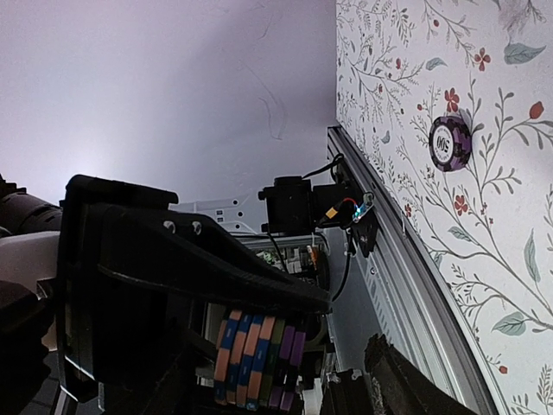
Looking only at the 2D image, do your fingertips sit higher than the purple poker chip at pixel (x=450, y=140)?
no
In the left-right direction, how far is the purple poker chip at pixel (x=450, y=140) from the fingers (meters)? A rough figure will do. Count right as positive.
0.12
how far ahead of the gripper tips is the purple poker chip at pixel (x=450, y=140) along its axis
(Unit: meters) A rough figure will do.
0.11
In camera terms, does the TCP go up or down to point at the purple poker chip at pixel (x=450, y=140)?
up
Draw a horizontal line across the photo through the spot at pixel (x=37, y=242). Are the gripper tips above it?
no
